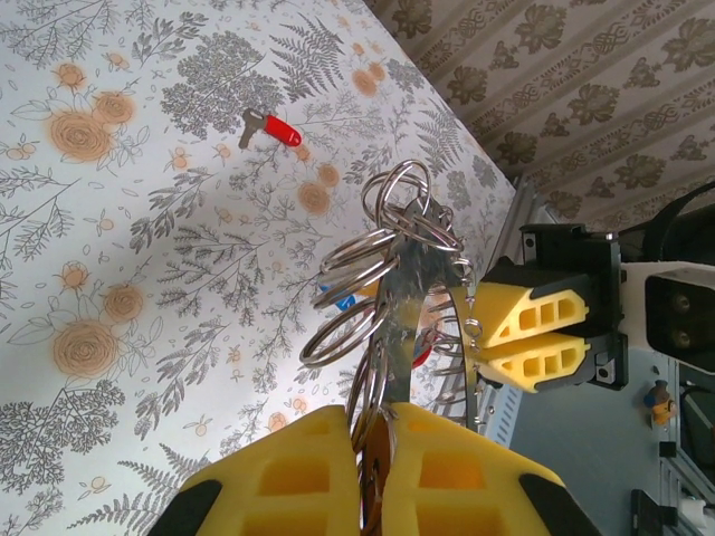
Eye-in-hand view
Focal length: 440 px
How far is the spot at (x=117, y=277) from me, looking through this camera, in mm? 337 mm
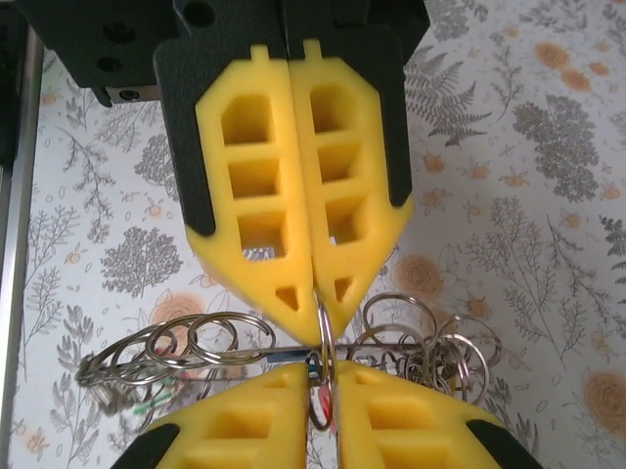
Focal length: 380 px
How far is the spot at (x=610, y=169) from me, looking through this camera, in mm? 378 mm
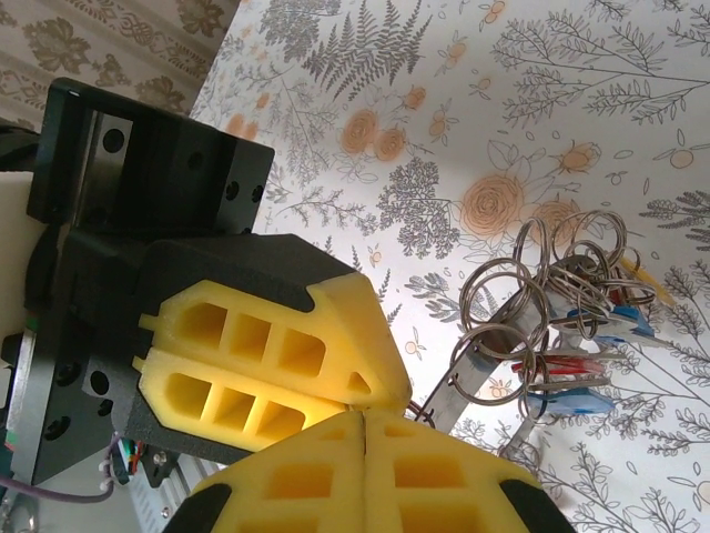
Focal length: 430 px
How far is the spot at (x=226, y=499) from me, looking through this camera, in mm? 59 mm
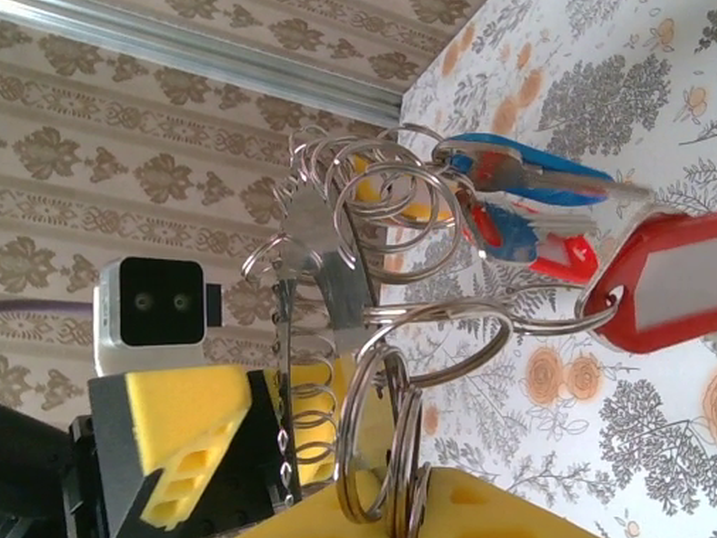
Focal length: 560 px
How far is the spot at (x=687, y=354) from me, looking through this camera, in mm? 265 mm
